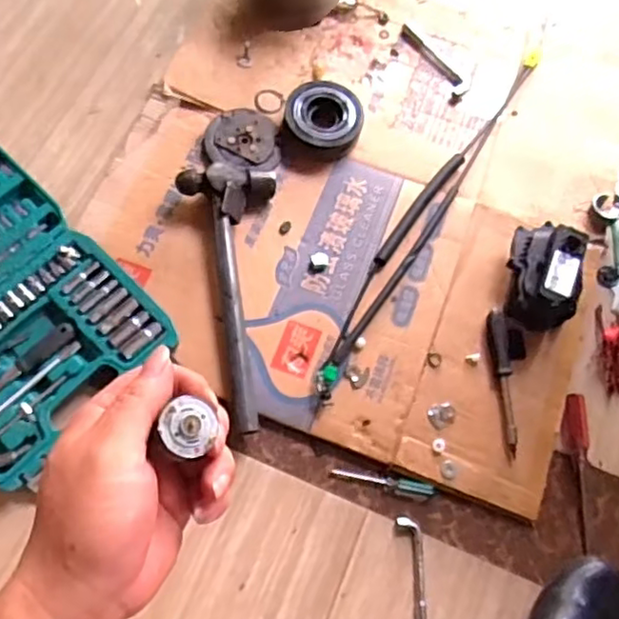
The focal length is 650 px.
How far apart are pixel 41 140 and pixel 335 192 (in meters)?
0.395

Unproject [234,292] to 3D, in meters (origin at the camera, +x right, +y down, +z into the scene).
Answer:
(-0.087, -0.019, 0.753)

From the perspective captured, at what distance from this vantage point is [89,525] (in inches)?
10.46

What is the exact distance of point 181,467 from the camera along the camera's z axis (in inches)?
13.17

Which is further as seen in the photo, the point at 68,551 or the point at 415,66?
the point at 415,66

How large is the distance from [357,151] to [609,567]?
57.9 centimetres

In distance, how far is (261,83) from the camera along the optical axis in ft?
2.968

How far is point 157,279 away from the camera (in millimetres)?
779

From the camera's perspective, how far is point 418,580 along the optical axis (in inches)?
27.20

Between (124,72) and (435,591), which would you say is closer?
(435,591)

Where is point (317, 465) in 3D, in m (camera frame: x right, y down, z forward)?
(0.009, 0.175, 0.729)

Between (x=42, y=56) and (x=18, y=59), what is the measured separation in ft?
0.105

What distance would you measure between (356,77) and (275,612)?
0.703 m

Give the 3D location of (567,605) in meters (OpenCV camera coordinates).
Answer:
(0.261, 0.300, 0.657)

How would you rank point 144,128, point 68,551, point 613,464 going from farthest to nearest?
point 144,128 → point 613,464 → point 68,551

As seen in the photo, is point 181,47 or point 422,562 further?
point 181,47

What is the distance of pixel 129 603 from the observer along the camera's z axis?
289 millimetres

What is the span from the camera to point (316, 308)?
0.786 m

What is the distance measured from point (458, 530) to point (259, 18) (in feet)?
2.441

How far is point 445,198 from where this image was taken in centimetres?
84.6

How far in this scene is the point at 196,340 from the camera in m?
0.748

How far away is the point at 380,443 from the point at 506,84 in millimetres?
554

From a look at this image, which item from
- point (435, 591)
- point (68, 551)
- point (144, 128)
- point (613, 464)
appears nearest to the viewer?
point (68, 551)
